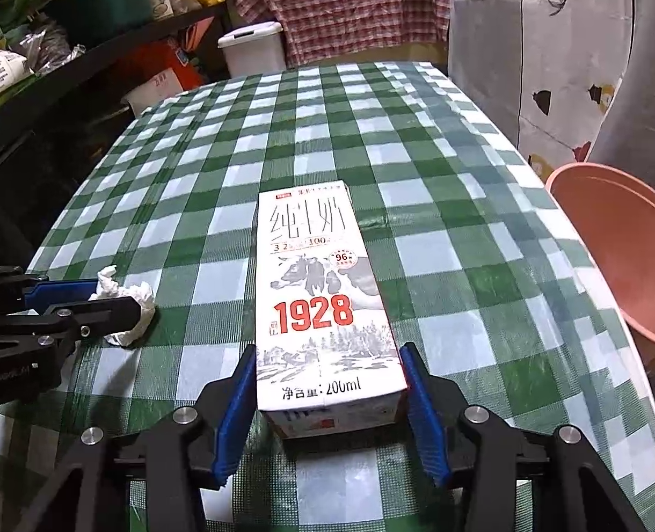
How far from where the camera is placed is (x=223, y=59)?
980 millimetres

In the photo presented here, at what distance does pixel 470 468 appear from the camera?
6.0 centimetres

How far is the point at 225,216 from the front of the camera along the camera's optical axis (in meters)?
0.23

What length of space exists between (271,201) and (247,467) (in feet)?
0.42

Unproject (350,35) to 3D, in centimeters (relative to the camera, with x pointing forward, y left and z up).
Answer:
(100.2, -8.4, 85.3)

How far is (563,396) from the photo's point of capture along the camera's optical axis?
0.375 ft

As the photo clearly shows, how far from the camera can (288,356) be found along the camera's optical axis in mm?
105

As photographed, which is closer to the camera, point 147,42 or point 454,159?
point 454,159

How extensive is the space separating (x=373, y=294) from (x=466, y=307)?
0.210 feet

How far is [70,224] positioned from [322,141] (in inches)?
10.79

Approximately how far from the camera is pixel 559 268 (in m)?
0.16

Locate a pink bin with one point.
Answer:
[653,270]

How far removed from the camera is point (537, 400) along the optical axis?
11.7 centimetres

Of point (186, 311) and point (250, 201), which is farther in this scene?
point (250, 201)

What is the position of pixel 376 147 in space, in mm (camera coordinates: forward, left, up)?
(266, -41, 101)

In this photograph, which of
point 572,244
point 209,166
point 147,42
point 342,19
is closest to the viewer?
point 572,244

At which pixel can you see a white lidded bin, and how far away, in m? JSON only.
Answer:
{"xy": [253, 46], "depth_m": 0.849}

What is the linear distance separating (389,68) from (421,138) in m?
0.24

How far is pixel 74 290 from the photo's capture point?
0.15 meters
